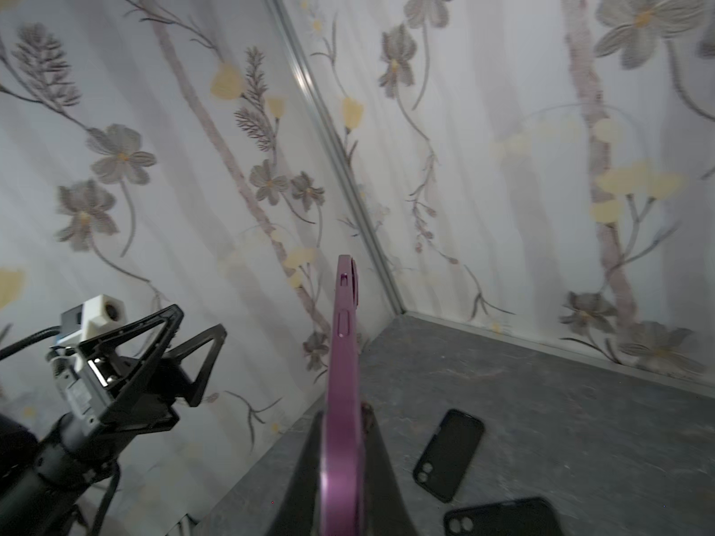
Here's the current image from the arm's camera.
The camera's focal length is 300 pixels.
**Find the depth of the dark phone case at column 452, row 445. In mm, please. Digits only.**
549

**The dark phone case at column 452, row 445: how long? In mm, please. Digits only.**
148

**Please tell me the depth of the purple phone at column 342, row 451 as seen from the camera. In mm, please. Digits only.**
71

